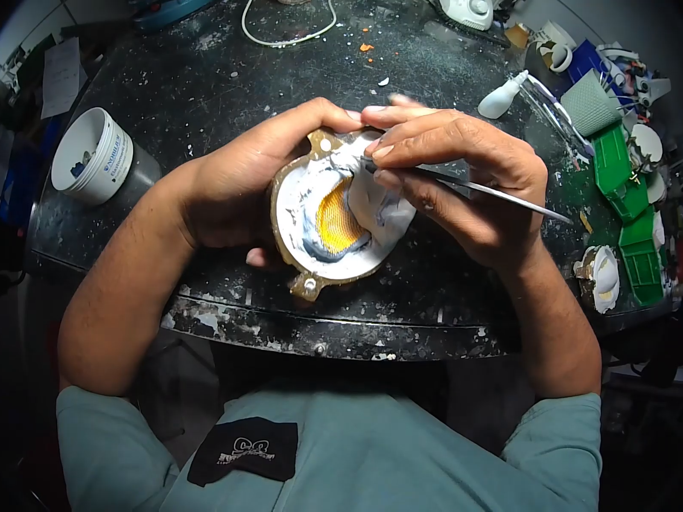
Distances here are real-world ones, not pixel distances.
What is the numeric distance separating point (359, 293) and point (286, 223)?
10.1cm

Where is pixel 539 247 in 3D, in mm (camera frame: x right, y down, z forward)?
(141, -5, 149)

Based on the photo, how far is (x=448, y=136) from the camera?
106mm

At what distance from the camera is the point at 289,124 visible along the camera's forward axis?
0.417ft

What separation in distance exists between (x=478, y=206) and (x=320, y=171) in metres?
0.093

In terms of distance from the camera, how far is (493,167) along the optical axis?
106 millimetres

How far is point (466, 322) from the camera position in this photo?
224 millimetres

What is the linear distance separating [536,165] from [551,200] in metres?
0.230

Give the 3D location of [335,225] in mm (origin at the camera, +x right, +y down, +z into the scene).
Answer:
(-4, -19, 166)

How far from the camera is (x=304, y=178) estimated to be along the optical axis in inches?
5.59

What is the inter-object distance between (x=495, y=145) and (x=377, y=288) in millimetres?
148

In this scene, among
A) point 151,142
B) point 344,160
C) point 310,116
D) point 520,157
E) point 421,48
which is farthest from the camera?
point 421,48

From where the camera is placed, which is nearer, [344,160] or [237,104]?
[344,160]

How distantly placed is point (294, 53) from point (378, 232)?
0.245m

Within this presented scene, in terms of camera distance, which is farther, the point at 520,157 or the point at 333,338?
the point at 333,338

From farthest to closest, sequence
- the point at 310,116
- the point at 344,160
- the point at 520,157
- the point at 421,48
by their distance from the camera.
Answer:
the point at 421,48, the point at 344,160, the point at 310,116, the point at 520,157

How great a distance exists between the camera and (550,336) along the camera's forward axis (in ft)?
0.543

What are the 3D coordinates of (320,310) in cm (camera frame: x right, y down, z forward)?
(-1.7, 4.5, 21.2)

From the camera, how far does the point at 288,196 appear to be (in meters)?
0.137

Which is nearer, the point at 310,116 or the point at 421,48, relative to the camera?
the point at 310,116

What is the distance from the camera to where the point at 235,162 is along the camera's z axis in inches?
4.80

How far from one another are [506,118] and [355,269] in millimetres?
296

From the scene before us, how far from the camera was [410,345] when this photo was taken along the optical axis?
216 mm
